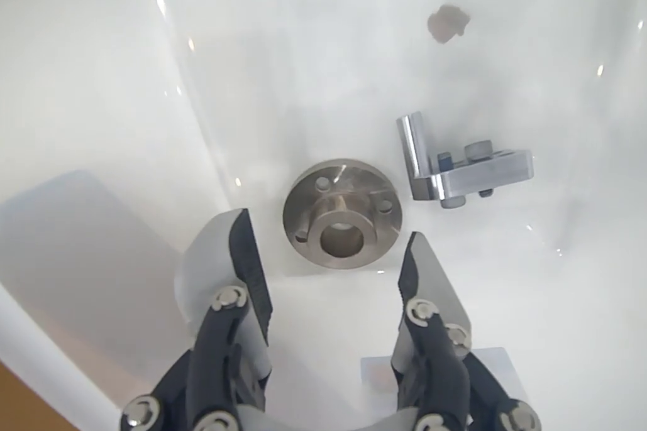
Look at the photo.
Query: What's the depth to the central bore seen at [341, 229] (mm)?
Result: about 135 mm
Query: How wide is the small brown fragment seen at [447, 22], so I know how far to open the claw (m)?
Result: about 0.012 m
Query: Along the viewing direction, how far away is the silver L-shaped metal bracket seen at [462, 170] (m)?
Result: about 0.111 m
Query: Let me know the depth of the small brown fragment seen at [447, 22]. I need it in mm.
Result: about 99 mm
